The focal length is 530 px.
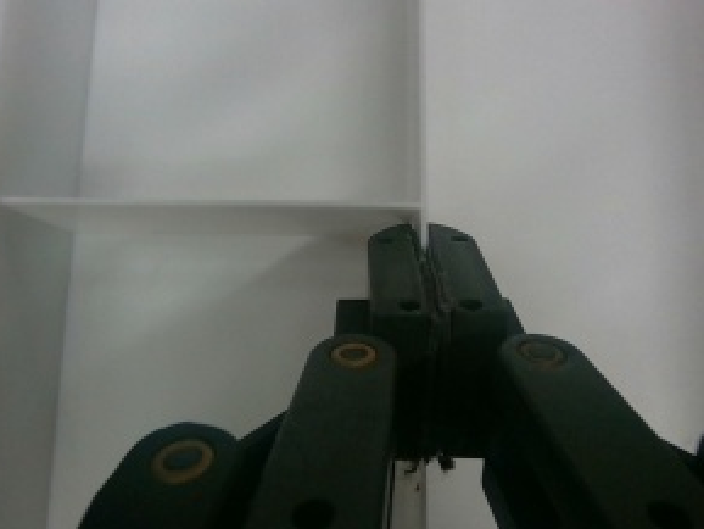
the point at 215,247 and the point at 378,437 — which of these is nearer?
the point at 378,437

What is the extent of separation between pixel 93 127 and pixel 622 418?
17.9cm

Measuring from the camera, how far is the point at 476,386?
8.6cm

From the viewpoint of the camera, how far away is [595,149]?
0.180 meters

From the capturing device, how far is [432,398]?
0.086 meters

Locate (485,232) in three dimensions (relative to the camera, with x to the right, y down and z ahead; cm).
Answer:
(4.5, -1.1, 17.7)

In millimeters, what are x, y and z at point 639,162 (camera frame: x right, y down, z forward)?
(100, -36, 180)

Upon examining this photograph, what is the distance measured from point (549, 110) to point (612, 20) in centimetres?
4.3

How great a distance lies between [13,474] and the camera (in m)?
0.141

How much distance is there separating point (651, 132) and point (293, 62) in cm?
12.8

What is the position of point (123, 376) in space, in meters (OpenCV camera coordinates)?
(-0.072, 0.035, 0.169)

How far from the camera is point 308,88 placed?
181 millimetres

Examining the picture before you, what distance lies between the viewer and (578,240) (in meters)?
0.176

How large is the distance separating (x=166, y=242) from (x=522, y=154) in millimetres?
123

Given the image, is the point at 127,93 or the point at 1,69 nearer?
the point at 1,69

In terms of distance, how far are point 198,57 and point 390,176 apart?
0.079 metres

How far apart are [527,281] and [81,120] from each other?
158mm

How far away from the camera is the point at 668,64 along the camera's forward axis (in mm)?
184

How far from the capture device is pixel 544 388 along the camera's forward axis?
0.069 m

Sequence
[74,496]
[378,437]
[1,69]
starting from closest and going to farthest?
[378,437], [1,69], [74,496]

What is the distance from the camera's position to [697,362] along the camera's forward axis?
0.563 ft

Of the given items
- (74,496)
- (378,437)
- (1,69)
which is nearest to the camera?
(378,437)
